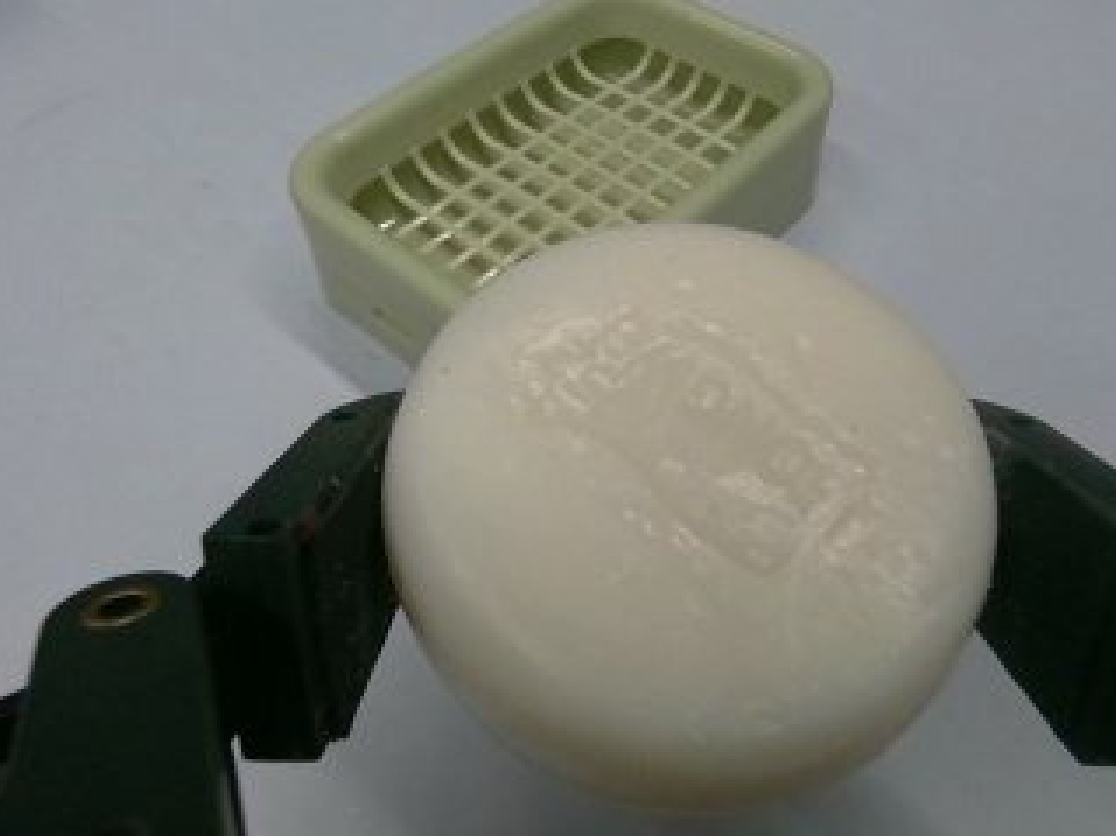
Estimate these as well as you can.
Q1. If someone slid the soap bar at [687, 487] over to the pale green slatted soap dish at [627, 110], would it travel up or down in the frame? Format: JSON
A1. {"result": "up"}

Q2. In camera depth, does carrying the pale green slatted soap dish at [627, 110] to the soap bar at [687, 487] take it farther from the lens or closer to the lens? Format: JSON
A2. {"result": "closer"}

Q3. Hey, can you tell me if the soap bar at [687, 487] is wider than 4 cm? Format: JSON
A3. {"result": true}

